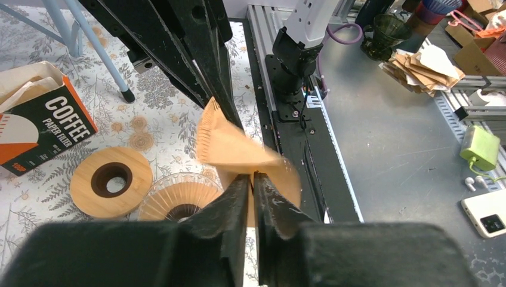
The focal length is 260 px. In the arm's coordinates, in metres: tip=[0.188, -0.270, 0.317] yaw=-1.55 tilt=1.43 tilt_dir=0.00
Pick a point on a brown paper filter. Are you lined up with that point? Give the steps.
Brown paper filter: at (227, 150)
Where the gripper would land if it went straight down: (250, 178)
Gap right in the image ≈ -0.015 m
Gap up in the image ≈ 0.008 m
Image right, in the arm's axes = (cos(yaw), sin(yaw)) = (cos(-1.55), sin(-1.55)) = (0.021, -1.000)
Image up, in the arm's axes = (-sin(yaw), cos(yaw)) = (1.000, 0.021)
Move = gap right × image right + gap up × image up = -0.015 × (0.021, -1.000) + 0.008 × (1.000, 0.021) = (0.008, 0.015) m
Target = tip + move = (0.188, -0.270) + (0.008, 0.015) = (0.196, -0.255) m
Length of the move = √(0.008² + 0.015²) = 0.017 m
Lined up (within 0.02 m)? 0.017 < 0.02, so yes
